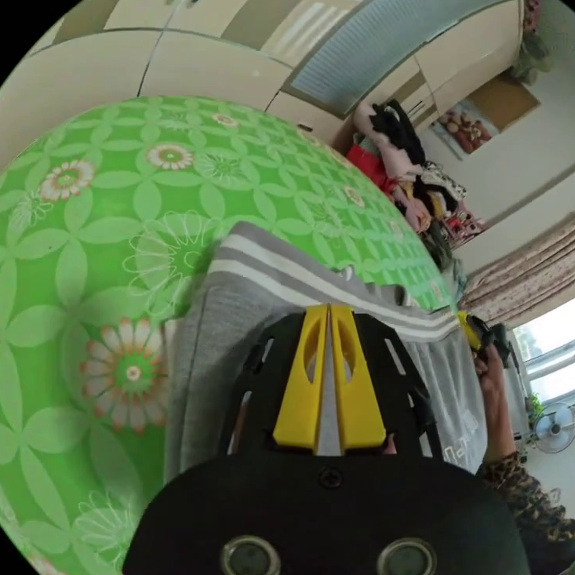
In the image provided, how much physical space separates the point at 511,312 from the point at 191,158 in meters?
2.31

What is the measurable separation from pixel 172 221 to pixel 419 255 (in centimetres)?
71.8

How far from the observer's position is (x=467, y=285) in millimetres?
1523

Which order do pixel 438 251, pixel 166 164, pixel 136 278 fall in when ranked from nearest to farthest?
pixel 136 278, pixel 166 164, pixel 438 251

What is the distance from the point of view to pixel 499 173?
120.5 centimetres

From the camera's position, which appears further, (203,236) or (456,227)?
(456,227)

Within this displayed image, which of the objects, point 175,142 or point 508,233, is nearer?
point 175,142

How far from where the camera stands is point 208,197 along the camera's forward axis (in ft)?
0.88

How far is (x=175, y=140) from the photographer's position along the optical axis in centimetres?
28.6

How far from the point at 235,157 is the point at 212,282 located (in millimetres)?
280

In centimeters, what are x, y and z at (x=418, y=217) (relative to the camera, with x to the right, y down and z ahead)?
(93.6, -53.4, 140.0)

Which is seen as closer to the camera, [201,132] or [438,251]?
[201,132]

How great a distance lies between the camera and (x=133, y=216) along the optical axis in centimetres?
20.1

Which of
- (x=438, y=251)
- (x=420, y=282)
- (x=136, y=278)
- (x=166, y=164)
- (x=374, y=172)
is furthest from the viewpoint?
(x=438, y=251)

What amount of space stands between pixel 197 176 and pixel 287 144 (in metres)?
0.31

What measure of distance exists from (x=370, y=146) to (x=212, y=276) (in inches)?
45.60

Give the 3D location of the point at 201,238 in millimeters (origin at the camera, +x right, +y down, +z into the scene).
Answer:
(-95, -54, 235)

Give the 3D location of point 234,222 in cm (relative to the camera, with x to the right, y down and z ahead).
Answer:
(-6.8, -8.1, 27.2)

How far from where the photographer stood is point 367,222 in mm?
513

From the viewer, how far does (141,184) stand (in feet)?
0.73

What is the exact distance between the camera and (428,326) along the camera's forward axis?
35.7 cm

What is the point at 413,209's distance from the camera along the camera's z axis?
139.2 cm

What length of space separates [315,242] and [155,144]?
29.2 cm
